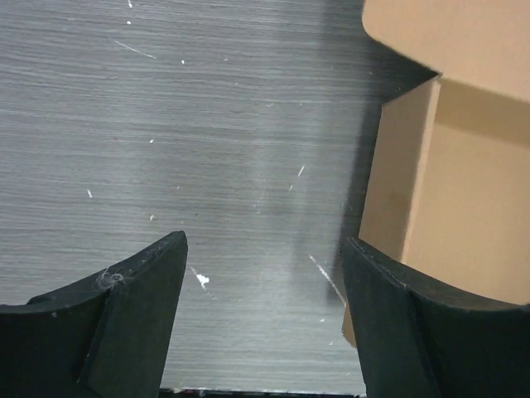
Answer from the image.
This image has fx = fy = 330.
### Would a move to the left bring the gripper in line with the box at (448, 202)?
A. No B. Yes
A

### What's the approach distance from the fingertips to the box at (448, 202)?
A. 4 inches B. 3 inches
A

